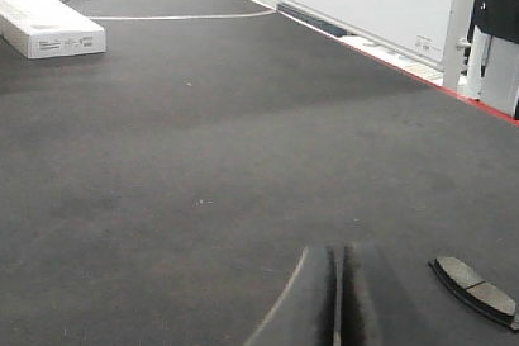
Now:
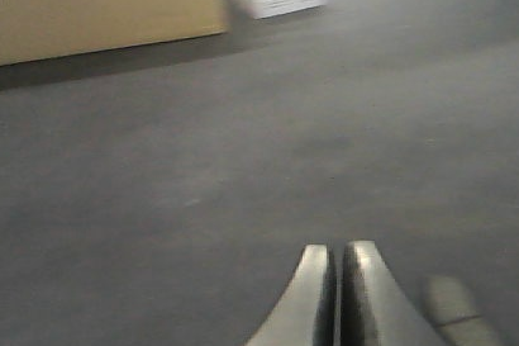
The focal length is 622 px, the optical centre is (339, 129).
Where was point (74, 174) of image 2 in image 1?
out of view
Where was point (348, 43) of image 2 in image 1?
[128, 96]
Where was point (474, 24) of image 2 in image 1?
[258, 88]
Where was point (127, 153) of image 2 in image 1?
out of view
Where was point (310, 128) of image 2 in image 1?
[73, 185]
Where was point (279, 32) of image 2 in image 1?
[50, 76]
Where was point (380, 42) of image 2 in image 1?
[163, 97]
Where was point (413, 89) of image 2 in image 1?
[191, 148]
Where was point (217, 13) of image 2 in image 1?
out of view
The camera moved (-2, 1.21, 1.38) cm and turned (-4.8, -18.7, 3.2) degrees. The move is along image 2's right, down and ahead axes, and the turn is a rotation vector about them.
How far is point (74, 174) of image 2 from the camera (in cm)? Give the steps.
Match in image 1: out of view, so can't triangulate
Depth ≈ 72.3 cm
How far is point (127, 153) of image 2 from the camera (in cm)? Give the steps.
Match in image 1: out of view, so can't triangulate
Depth ≈ 75.9 cm
